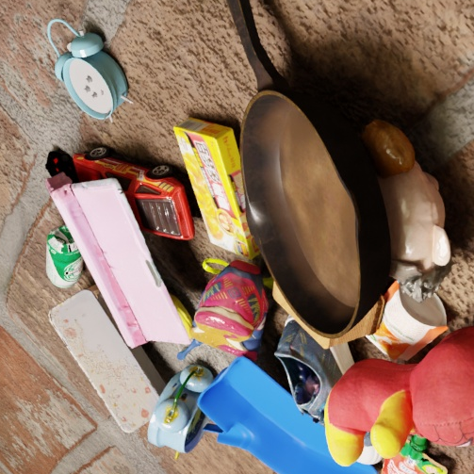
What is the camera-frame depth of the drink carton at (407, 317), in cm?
89.4
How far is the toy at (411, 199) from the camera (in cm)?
76.0
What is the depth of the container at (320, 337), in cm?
89.5
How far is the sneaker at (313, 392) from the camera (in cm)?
98.5
